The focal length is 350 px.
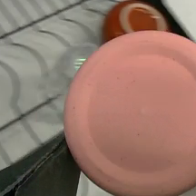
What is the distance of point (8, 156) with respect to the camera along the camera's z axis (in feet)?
1.248

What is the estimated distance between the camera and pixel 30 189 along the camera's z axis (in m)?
0.103

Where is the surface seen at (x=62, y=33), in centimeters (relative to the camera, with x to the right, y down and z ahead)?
(-4.3, -8.1, 45.8)

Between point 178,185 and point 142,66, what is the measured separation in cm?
4.5

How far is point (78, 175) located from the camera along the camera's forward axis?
0.486 feet

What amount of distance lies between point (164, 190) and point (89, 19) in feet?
1.245

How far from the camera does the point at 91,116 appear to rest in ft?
0.423

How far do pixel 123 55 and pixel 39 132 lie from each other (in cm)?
28.0

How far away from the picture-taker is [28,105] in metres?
0.412

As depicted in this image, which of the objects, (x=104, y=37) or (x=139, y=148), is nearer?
(x=139, y=148)

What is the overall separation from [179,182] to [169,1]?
45.1 cm

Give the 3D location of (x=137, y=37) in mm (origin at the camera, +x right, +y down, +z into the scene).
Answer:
(15, -23, 136)

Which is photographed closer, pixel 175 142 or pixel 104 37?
pixel 175 142

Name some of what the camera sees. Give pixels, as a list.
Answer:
- clear glass (73, 63)

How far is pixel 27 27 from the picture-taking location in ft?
1.479

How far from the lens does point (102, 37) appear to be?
413mm

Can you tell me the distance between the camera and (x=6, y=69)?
42.6cm

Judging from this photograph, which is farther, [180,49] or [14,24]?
[14,24]
